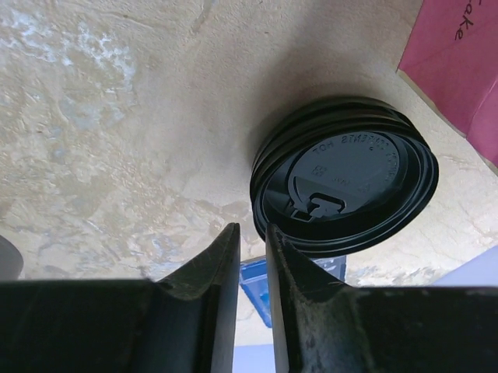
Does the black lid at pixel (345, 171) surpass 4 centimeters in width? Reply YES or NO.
YES
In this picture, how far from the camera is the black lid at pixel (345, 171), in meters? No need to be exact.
Close to 0.16 meters.
